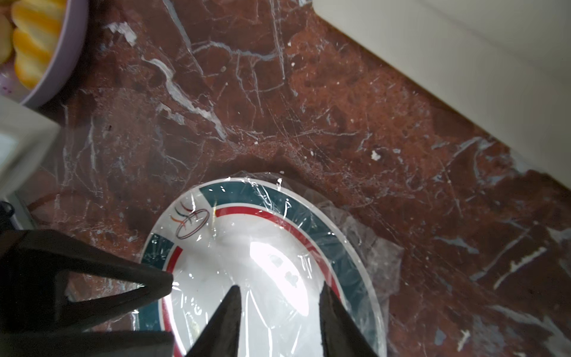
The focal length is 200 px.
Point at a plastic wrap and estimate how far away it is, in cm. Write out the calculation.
Location: (250, 231)
Opposite edges: (141, 262), (399, 267)
Span in pixels = sqrt((399 - 141)^2 + (267 - 262)^2) = 258 px
True span ≈ 18.8 cm
Depth = focal length * true span / span in pixels = 200 * 18.8 / 258 = 14.6 cm
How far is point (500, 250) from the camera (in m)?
0.112
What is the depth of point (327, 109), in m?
0.143
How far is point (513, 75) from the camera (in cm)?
7.8
